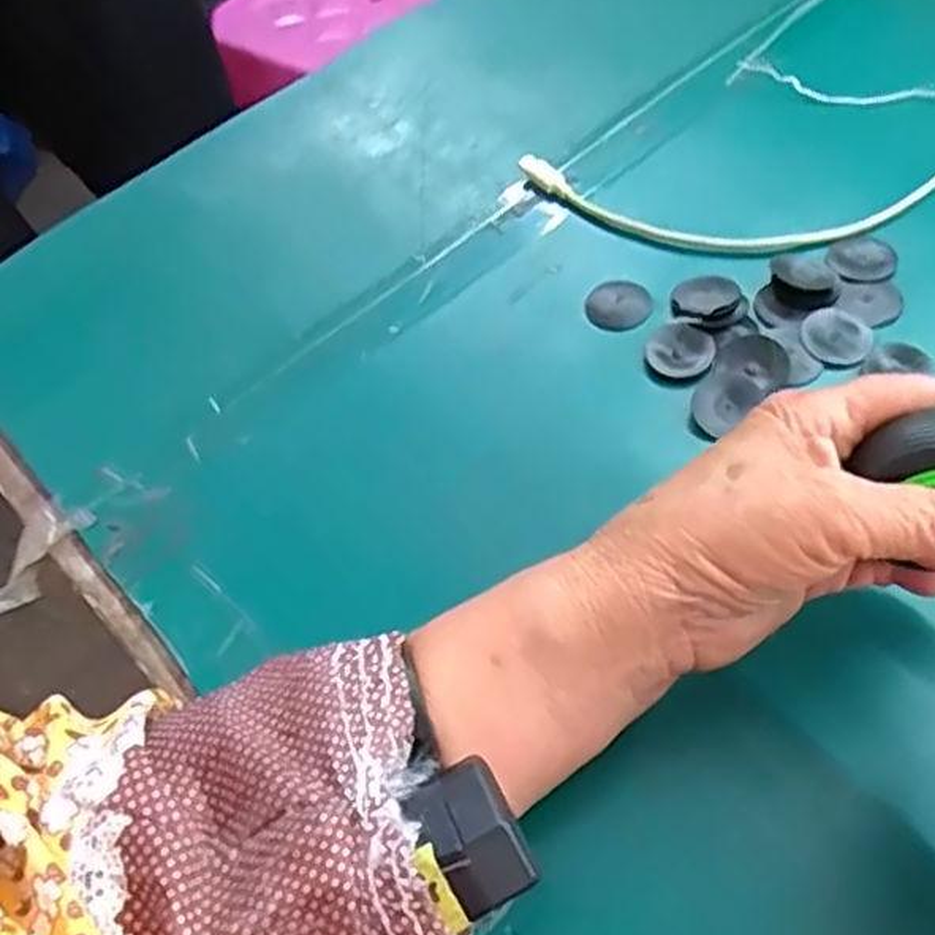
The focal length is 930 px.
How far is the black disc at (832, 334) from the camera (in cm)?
37.1
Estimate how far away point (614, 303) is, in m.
0.40
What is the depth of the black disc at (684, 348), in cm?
37.5
